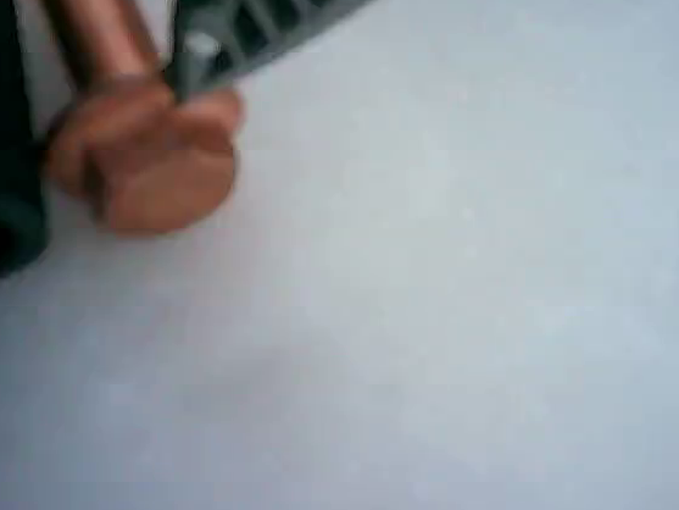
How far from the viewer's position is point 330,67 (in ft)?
0.437

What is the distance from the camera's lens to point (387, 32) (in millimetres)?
129

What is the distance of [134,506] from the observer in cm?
19.2

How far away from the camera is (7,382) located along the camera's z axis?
173 millimetres

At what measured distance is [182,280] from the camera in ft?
0.515

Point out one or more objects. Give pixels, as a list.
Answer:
- copper bolt (144, 158)

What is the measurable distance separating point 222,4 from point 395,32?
0.140 feet

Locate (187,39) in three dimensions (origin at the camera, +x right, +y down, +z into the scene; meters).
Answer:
(-0.030, -0.042, 0.110)

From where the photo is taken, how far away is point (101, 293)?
0.159 meters

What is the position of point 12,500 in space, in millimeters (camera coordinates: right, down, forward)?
(-113, 85, 192)

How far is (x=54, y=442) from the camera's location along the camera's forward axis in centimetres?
18.1

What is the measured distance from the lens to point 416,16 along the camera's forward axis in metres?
0.128
